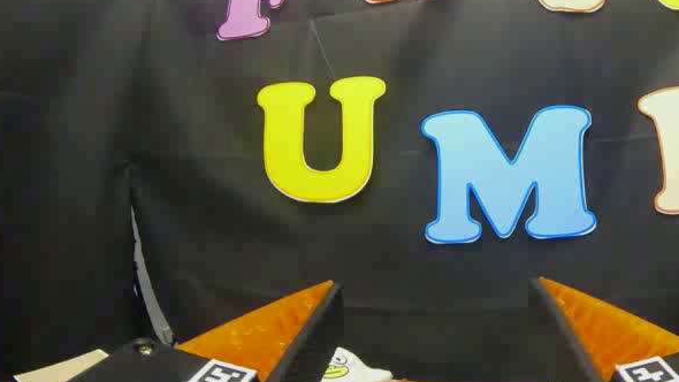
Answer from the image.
Is the spot at pixel (x=617, y=69) less than 40 inches away from where the picture was taken? True or false?
=> true
Estimate the true distance between the spot at pixel (x=488, y=5) and the spot at pixel (x=128, y=117). In inches, please.
=> 45.0 inches
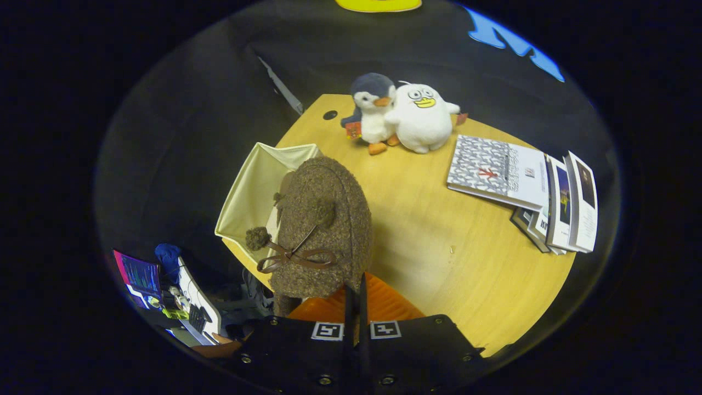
Is the open cream fabric storage box near (x=255, y=189) less than 10 inches away from where the picture was taken? True or false?
=> false
Estimate the true distance between the wooden table near (x=439, y=247) and the spot at pixel (x=466, y=319). In inches, please.
=> 9.1 inches
